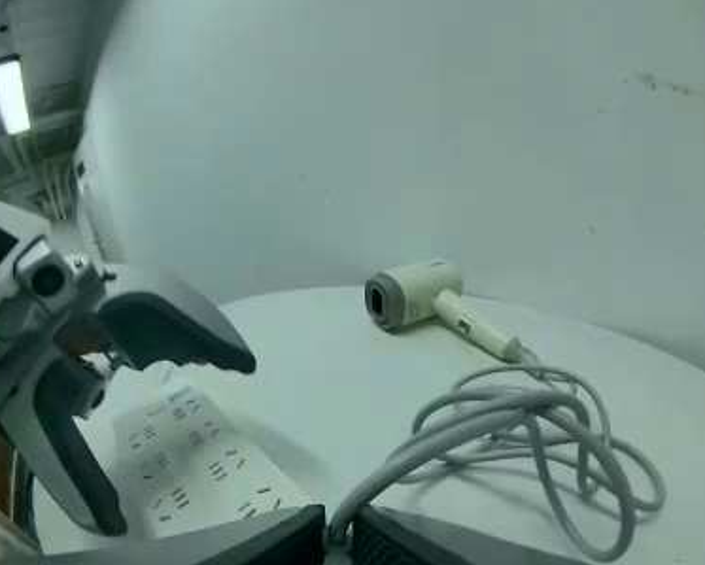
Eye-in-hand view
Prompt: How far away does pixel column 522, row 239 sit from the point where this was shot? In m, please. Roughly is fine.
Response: The camera is separated from pixel column 522, row 239 by 0.37 m.

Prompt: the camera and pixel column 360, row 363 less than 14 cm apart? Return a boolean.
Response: false

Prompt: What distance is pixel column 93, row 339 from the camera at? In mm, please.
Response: Measured from the camera, pixel column 93, row 339 is 137 mm away.

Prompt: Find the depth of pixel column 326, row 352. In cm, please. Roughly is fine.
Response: In camera coordinates, pixel column 326, row 352 has a depth of 33 cm.

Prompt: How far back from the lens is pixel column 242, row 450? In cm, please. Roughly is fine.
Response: In camera coordinates, pixel column 242, row 450 has a depth of 16 cm.

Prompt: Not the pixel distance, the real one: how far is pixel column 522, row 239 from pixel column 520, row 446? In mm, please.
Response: Pixel column 522, row 239 and pixel column 520, row 446 are 291 mm apart.

